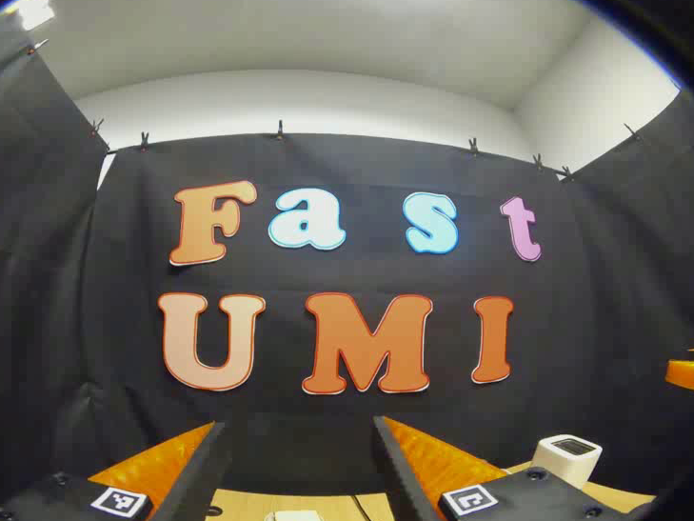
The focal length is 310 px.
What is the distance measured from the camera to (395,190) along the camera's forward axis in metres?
0.913

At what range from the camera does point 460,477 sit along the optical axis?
0.078m

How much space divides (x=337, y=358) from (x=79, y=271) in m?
0.787

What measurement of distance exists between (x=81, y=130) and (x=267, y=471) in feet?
4.585

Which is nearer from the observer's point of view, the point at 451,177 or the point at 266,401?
the point at 266,401

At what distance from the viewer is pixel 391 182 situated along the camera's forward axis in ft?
3.035

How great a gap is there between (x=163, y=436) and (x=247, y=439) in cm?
26.9

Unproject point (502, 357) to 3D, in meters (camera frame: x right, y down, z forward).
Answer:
(0.453, 0.293, 0.743)

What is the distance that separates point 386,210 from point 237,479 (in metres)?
0.983

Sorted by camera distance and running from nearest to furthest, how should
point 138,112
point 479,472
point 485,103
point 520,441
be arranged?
point 479,472 → point 520,441 → point 138,112 → point 485,103

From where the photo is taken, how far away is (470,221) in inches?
34.80

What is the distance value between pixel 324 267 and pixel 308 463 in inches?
24.13

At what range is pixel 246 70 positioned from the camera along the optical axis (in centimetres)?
210.7

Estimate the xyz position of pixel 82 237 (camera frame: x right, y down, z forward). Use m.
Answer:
(-0.788, -0.103, 0.661)

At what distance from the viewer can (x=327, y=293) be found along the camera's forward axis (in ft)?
2.534

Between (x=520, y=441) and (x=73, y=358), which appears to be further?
(x=520, y=441)

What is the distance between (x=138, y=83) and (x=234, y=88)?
3.635 ft

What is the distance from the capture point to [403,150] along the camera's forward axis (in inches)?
38.67

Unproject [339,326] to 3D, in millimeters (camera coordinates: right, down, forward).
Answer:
(-16, 187, 750)

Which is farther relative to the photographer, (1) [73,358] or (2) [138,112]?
(2) [138,112]

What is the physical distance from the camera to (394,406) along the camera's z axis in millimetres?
706

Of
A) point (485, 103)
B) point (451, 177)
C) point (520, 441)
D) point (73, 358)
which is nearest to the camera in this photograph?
point (73, 358)

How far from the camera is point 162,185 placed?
2.822ft
